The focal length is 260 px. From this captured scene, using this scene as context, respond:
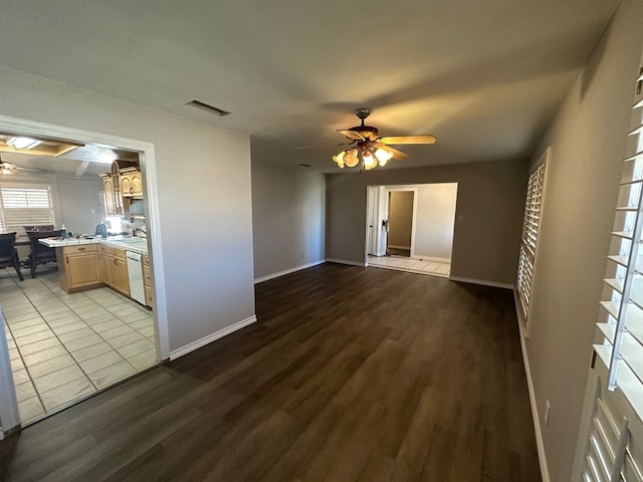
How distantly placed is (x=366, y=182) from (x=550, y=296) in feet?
15.8

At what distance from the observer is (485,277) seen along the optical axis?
5109 mm

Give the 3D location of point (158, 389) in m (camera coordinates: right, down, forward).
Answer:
(-1.40, 1.27, 2.22)

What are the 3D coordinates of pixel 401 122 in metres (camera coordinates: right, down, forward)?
(0.81, -1.21, 2.64)

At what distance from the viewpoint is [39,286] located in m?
4.83

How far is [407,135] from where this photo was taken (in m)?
3.12

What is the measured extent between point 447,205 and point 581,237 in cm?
621

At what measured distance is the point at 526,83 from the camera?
5.95 ft

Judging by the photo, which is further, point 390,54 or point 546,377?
point 546,377

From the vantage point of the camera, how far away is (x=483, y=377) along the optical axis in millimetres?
2395

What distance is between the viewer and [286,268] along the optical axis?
5.86 meters

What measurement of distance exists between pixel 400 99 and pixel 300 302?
3.13 m

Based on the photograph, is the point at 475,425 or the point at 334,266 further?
the point at 334,266

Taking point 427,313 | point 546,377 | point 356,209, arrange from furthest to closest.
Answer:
point 356,209 → point 427,313 → point 546,377

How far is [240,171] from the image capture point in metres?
3.10

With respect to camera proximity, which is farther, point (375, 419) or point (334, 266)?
point (334, 266)

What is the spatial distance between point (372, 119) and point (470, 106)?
85 cm

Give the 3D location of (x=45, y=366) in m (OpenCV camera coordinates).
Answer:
(-2.65, 1.20, 2.49)

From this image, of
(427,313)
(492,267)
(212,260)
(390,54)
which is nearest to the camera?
(390,54)

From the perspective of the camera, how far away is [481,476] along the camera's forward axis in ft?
4.96

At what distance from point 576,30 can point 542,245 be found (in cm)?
172

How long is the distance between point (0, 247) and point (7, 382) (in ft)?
17.1

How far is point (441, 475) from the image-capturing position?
4.98 ft
